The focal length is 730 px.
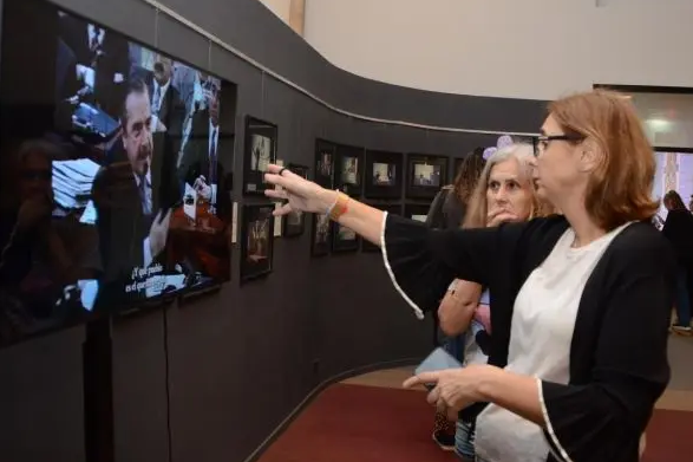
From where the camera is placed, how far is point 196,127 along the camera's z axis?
2180 millimetres

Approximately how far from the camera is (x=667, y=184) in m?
9.98

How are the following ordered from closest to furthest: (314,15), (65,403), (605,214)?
(605,214) → (65,403) → (314,15)

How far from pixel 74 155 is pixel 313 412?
3795mm

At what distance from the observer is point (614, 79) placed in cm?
773

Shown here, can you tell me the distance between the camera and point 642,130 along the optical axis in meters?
1.50

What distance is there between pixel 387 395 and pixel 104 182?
13.8 feet

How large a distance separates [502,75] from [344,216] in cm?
630

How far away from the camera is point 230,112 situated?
244 centimetres

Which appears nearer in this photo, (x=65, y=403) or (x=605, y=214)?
(x=605, y=214)

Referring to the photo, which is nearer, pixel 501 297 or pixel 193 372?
pixel 501 297

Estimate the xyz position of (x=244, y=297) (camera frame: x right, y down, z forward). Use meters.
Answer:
(-0.52, 0.34, 3.79)

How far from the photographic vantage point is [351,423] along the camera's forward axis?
4877mm

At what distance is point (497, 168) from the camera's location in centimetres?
261

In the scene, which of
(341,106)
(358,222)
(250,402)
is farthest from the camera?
(341,106)

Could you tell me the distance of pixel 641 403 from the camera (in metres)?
1.34

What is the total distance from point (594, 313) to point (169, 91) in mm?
1227

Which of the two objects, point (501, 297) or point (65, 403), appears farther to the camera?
point (65, 403)

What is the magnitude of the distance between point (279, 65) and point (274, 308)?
4.58ft

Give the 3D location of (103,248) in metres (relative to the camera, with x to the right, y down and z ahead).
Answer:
(-0.55, 0.04, 1.68)

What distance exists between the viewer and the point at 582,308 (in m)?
1.41

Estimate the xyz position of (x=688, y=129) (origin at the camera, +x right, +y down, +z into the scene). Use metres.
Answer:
(3.71, -1.10, 7.85)

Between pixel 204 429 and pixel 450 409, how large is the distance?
7.16 feet
